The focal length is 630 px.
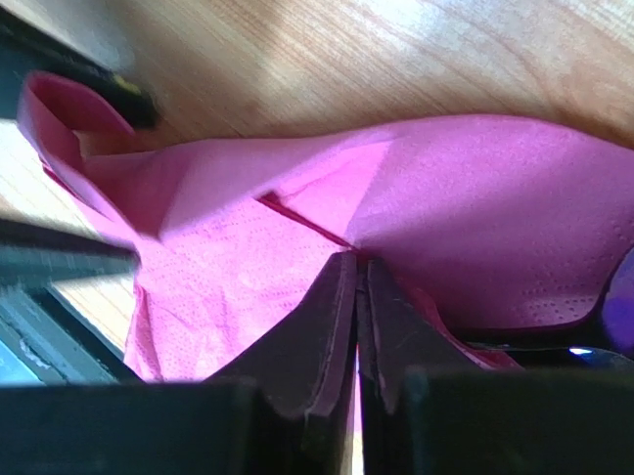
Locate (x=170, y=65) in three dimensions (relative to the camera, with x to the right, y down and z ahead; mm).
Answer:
(-36, -43, 156)

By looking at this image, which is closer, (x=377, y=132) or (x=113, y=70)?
(x=377, y=132)

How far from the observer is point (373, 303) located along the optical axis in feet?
0.366

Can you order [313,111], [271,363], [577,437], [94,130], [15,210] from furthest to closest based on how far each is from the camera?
[15,210] → [94,130] → [313,111] → [271,363] → [577,437]

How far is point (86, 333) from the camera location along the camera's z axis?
0.348 m

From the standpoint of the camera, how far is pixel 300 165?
0.450ft

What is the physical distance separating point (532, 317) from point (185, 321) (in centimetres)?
12.6

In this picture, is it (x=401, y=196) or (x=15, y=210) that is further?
(x=15, y=210)

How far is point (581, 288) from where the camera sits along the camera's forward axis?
11.1cm

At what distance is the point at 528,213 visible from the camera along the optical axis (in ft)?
0.357

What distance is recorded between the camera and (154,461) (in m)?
0.033

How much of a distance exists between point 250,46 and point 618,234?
82mm

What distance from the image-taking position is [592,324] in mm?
111

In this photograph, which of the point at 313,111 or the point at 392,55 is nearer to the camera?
the point at 392,55

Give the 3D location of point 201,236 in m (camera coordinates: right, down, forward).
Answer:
(-0.032, -0.001, 0.179)

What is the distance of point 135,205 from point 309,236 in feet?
0.157

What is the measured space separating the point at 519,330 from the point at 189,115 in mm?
97

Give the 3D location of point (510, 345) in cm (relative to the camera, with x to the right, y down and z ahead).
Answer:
(3.9, 2.2, 12.6)

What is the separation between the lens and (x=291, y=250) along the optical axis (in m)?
0.159

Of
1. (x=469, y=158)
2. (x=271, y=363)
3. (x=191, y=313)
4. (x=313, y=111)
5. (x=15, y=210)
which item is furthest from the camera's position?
(x=15, y=210)

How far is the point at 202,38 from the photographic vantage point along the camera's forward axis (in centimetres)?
14.2

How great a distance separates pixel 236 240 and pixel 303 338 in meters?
0.079
